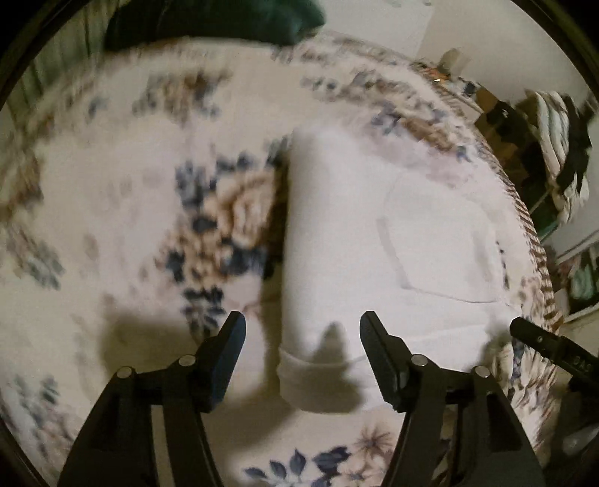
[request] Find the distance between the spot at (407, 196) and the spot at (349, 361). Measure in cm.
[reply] 15.6
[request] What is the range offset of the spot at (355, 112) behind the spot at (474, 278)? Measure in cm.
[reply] 15.2
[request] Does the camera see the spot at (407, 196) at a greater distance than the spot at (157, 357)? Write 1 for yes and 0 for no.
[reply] 1
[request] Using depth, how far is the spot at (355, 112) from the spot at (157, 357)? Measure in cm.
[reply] 42.5
